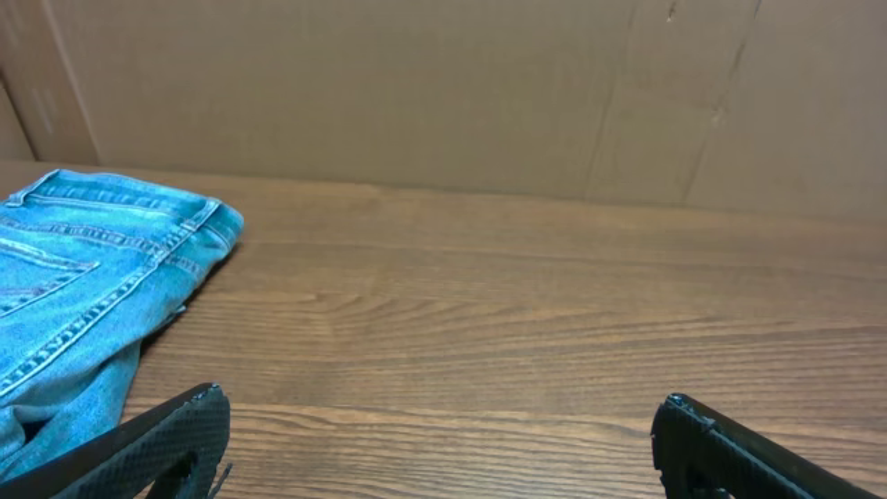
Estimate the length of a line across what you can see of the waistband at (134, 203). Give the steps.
Real size ≈ 19.6 cm
Endpoints: (32, 184), (243, 224)
Size in pixels = √((243 - 32)² + (224 - 184)²) = 215 px
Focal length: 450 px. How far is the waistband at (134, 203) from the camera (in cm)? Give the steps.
Distance = focal length · real size / size in pixels = 450 · 19.6 / 215 = 41.0 cm
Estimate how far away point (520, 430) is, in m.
0.292
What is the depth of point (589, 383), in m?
0.333
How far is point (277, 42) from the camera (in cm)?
51.7
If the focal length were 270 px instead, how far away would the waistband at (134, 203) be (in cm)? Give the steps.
Distance = focal length · real size / size in pixels = 270 · 19.6 / 215 = 24.6 cm
